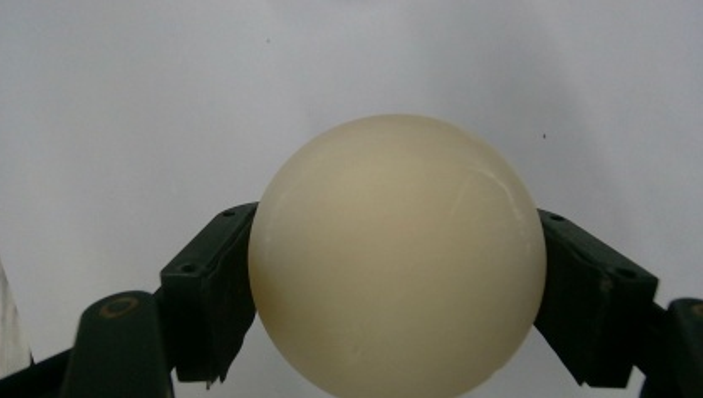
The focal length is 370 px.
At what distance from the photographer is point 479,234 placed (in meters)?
0.07

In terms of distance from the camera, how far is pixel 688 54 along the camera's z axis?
0.543ft

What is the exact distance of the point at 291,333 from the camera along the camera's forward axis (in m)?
0.08

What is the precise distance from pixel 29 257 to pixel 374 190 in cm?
19.7

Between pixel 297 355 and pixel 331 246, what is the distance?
26 mm

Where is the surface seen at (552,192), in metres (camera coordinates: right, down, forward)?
(0.091, -0.003, 0.165)

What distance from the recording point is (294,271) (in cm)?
7.5

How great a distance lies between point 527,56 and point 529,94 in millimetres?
18

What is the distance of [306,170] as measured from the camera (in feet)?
0.24

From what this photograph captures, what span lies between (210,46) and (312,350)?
0.16 meters

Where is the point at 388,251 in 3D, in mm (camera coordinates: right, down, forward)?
(7, 10, 71)

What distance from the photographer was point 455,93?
170 mm

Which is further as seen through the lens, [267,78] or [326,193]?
[267,78]

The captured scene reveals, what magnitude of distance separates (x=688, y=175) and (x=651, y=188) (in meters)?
0.02

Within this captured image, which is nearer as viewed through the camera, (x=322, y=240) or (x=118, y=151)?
(x=322, y=240)

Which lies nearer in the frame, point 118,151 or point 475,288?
point 475,288

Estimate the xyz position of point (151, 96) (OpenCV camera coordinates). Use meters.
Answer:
(-0.099, -0.051, 0.179)

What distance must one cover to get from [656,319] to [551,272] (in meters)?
0.02

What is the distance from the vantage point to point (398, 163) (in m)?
0.07

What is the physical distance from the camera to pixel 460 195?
71 mm

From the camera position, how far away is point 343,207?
0.236 feet
